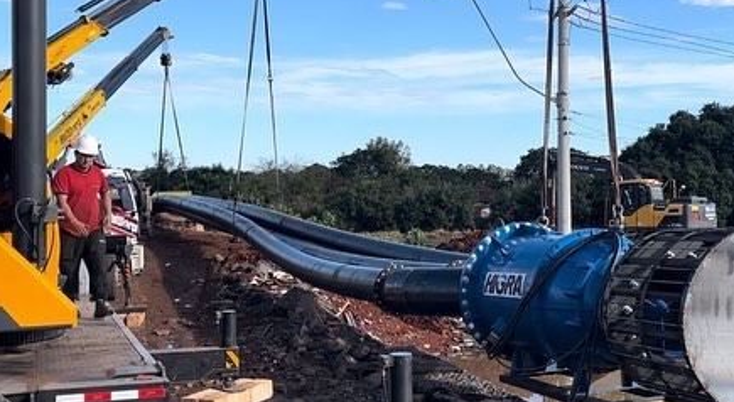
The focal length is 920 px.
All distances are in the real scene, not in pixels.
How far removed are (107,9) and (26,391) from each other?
9.86m

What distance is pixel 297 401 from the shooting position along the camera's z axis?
930 centimetres

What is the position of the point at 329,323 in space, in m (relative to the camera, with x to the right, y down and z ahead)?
(-0.55, 1.84, 13.91)

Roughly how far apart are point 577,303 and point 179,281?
12958mm

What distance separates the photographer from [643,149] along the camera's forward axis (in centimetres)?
4905

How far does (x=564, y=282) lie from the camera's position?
7.09 meters

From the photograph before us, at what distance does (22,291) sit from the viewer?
5208 mm

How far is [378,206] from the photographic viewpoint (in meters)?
42.5

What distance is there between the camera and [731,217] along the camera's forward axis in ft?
151

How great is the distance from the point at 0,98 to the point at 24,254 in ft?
22.3

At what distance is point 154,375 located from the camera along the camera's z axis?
16.9 feet

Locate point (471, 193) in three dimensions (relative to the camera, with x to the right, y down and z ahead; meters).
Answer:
(5.21, -0.38, 45.62)

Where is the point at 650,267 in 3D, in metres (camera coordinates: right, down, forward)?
(1.93, 0.45, 6.17)

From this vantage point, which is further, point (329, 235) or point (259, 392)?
point (329, 235)

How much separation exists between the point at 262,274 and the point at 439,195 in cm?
2482

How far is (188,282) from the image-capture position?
60.7 feet

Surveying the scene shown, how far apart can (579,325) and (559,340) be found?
43 cm

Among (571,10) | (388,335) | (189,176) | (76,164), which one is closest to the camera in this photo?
(76,164)

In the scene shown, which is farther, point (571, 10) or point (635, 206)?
point (635, 206)

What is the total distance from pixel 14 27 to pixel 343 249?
11634 mm

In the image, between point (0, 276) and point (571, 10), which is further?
point (571, 10)

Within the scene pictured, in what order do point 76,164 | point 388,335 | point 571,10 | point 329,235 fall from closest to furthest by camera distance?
point 76,164 → point 388,335 → point 329,235 → point 571,10

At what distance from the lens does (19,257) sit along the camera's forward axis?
5202mm
